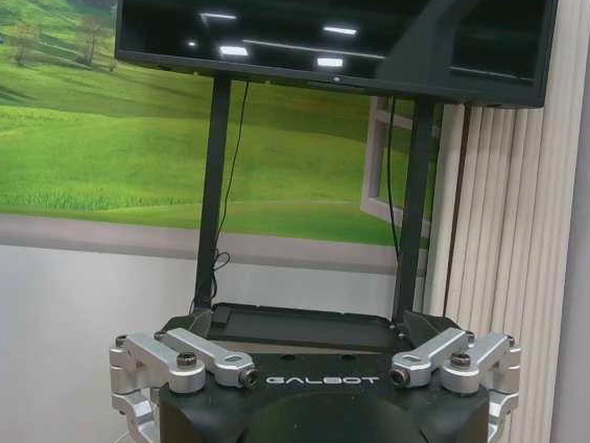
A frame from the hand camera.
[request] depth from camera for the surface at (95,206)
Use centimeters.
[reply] It's roughly 109.7 cm from the lens.
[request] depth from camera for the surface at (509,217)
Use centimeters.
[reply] It's roughly 107.8 cm from the lens.
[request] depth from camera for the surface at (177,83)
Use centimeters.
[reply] It's roughly 110.1 cm from the lens.
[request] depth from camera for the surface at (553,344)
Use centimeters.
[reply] It's roughly 110.3 cm from the lens.
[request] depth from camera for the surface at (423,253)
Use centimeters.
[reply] It's roughly 119.8 cm from the lens.
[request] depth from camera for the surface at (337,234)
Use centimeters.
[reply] It's roughly 117.5 cm from the lens.
